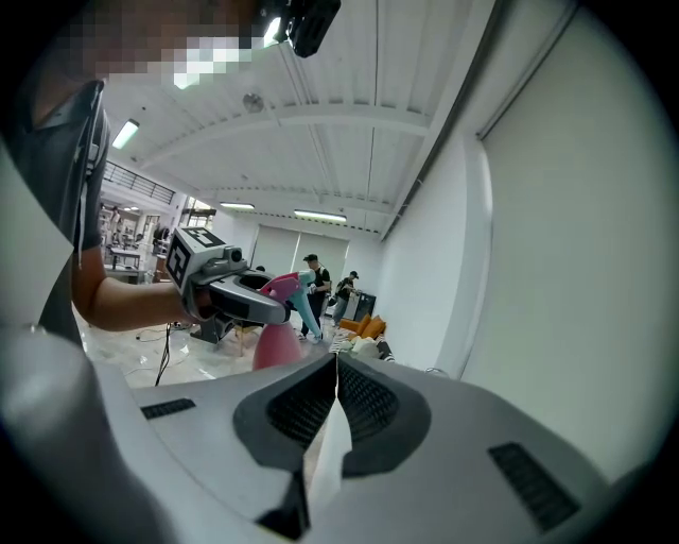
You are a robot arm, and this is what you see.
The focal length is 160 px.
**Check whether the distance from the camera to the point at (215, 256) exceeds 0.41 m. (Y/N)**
N

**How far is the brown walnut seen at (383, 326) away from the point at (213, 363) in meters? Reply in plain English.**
I can't tell, because I don't see any brown walnut.

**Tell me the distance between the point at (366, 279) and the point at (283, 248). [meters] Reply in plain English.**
Straight-line distance, the point at (366, 279) to the point at (283, 248): 2.63 m.

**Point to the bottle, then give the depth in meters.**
(275, 341), 0.17 m

